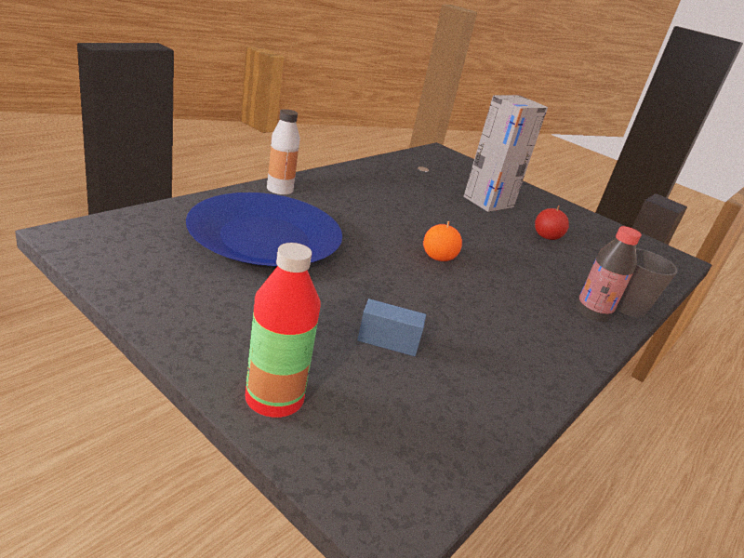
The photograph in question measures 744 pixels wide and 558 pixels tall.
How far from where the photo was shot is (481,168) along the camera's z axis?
1.145 metres

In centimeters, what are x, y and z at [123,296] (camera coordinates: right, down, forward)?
(-30.0, 2.1, 71.1)

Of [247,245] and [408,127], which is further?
[408,127]

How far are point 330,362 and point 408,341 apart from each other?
0.099 m

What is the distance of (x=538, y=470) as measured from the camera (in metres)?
1.791

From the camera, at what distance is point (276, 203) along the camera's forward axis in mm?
969

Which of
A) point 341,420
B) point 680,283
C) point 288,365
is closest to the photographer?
point 288,365

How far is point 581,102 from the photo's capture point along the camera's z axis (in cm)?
522.6

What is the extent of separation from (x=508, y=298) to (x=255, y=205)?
427 millimetres

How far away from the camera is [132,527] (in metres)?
1.390

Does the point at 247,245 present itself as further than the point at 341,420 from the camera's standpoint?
Yes

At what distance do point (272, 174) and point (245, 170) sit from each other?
7.786 ft

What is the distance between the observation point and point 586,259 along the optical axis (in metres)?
1.049

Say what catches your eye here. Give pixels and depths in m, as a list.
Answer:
- plate [261,227]: 0.916 m
- box [504,152]: 1.093 m

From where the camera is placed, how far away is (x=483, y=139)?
112.8cm

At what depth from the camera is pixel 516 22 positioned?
14.746ft

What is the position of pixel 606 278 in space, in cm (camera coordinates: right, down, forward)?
(33.5, -0.1, 84.0)

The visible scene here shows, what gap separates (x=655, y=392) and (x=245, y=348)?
2.021m
